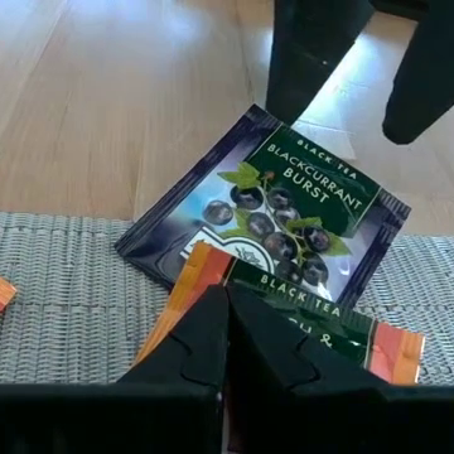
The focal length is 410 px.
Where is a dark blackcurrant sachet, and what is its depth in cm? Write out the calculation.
Pixel: (271, 201)
Edges: (182, 178), (362, 290)
Size in the image = √((362 − 182)² + (290 − 178)²) = 212 px
Physical size ≈ 6.5 cm
Depth = focal length × physical size ÷ size in the image = 410 × 6.5 ÷ 212 = 12.6 cm
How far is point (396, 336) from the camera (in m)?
0.105
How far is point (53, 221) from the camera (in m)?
0.116
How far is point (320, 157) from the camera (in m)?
0.141
